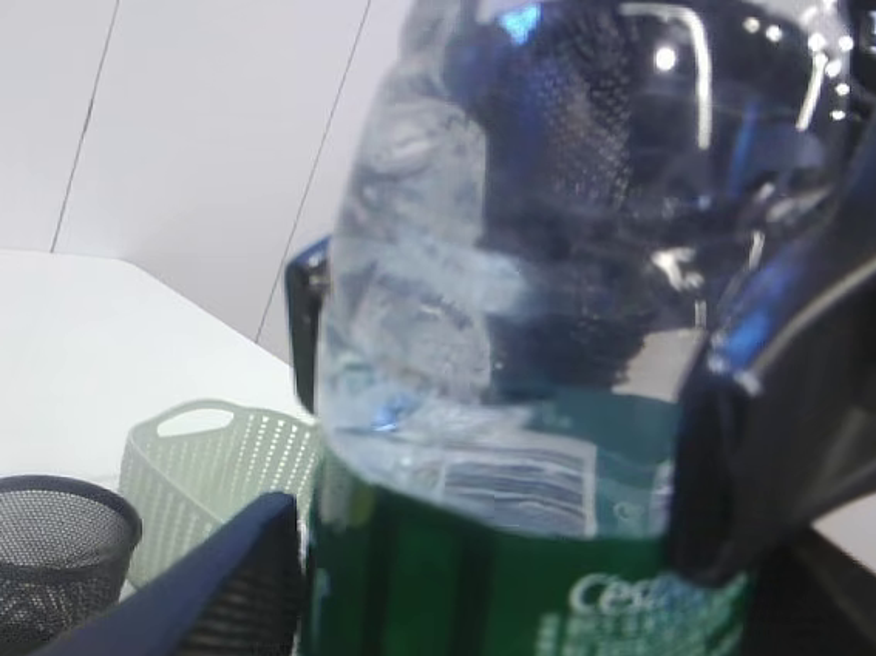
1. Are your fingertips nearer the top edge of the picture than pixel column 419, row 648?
Yes
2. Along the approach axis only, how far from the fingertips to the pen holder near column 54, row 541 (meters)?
0.232m
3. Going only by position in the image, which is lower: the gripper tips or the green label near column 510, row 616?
The green label near column 510, row 616
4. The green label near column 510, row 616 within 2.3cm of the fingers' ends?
No
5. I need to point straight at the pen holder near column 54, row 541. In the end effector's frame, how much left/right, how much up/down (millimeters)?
Left 232mm; down 165mm
